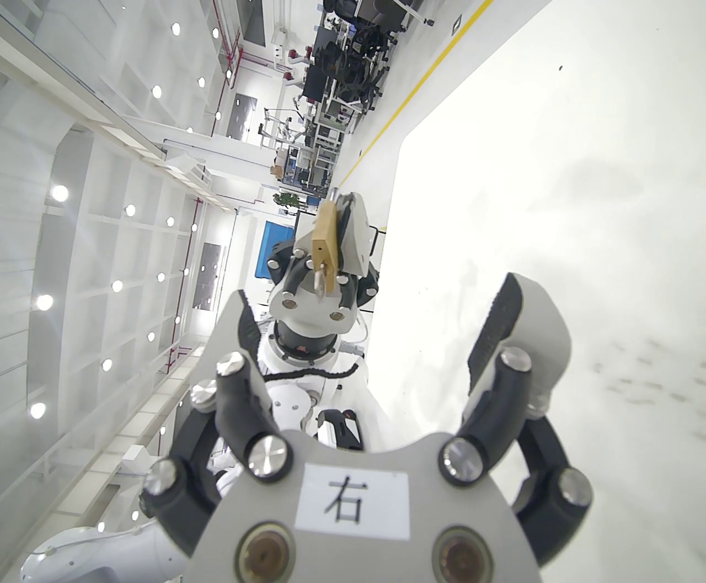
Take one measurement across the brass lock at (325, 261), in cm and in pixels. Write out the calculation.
True span ≈ 5.5 cm
Edge pixels: (325, 201), (325, 294)
Span in the image = 294 - 201 = 93 px
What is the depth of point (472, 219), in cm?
33.8
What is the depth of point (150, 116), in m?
3.654
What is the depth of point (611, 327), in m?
0.178
